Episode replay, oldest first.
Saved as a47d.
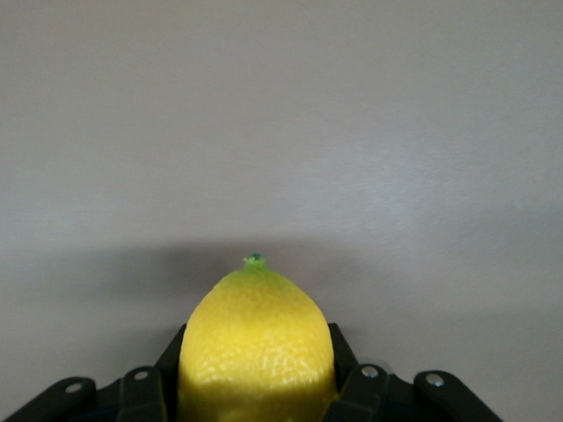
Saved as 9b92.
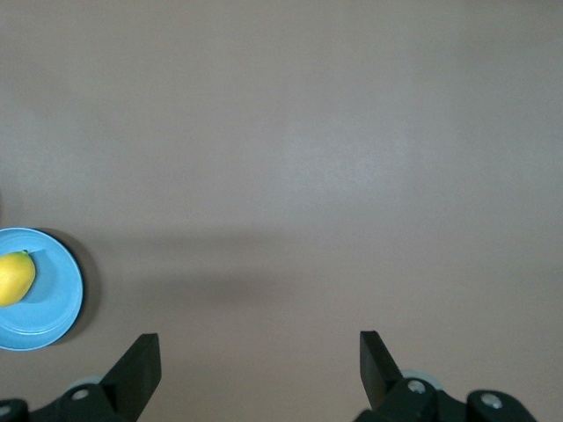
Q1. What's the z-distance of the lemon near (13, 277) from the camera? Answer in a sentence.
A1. The lemon near (13, 277) appears at a camera distance of 19.9 inches.

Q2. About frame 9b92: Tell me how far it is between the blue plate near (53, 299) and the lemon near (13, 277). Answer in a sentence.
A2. The direct distance between the blue plate near (53, 299) and the lemon near (13, 277) works out to 2.7 inches.

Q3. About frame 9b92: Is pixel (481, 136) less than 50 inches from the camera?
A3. Yes.

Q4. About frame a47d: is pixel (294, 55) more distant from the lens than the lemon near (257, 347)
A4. Yes.

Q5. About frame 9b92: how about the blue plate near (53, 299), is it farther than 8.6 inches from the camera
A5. Yes.

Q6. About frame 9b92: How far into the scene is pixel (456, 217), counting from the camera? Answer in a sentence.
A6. Pixel (456, 217) sits 21.7 inches from the camera.

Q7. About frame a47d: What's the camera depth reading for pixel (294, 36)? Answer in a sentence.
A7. The camera sees pixel (294, 36) at a depth of 7.8 inches.

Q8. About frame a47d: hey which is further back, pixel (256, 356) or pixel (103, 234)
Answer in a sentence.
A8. As for pixel (256, 356) and pixel (103, 234), the farther away is pixel (103, 234).

